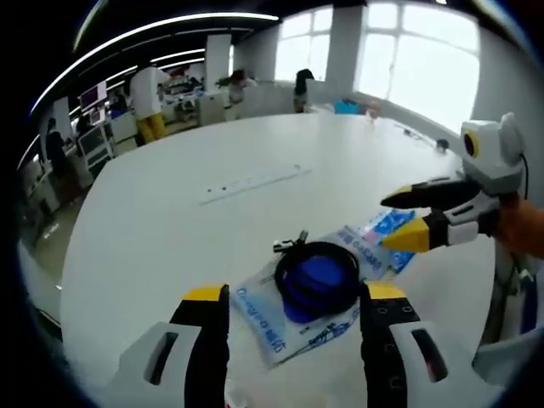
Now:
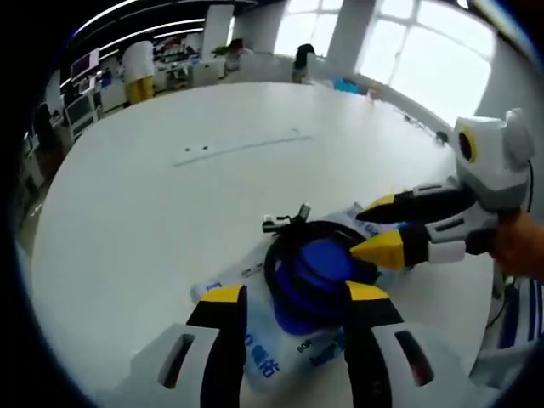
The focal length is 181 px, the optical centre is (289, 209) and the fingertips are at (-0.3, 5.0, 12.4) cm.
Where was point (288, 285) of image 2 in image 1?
[292, 289]
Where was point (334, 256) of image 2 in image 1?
[329, 267]
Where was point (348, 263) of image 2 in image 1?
[337, 271]
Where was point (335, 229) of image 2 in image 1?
[327, 247]
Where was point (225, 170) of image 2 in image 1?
[241, 207]
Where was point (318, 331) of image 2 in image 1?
[315, 320]
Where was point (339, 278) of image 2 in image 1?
[334, 283]
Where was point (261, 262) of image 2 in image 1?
[273, 273]
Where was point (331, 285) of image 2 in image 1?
[328, 288]
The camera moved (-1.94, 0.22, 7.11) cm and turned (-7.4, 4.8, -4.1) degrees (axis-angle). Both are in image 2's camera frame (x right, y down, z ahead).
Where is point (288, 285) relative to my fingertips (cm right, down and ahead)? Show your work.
Match in image 1: (292, 289)
Lens distortion: too large to triangulate
Depth by eye ≈ 14.5 cm
Right of the camera ≈ -0.1 cm
Down from the camera ≈ 6.5 cm
From the fingertips = (right, down, depth) - fingertips = (-0.1, 6.5, 14.5) - (-0.3, 5.0, 12.4) = (0.2, 1.5, 2.1) cm
Between the fingers? no
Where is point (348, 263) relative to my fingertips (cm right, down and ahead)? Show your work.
Match in image 1: (337, 271)
Lens distortion: small
With the camera's turn undone = (337, 271) rotated by (7.4, -4.8, 4.1) degrees = (316, 248)
Parallax in x = 316 - 348 = -32 px
Pixels from centre = 316 - 289 = 27 px
Depth = (focal length × move right - pixels from centre × move ahead) / parallax = (181 × (-1.94) - 27 × 7.11) / (-32) = (-351.14 - 191.97) / (-32) = -543.11 / (-32) = 17.0 cm
Right of the camera ≈ 5.9 cm
Down from the camera ≈ 5.4 cm
From the fingertips = (right, down, depth) - fingertips = (5.9, 5.4, 17.0) - (-0.3, 5.0, 12.4) = (6.2, 0.4, 4.6) cm
Between the fingers? no
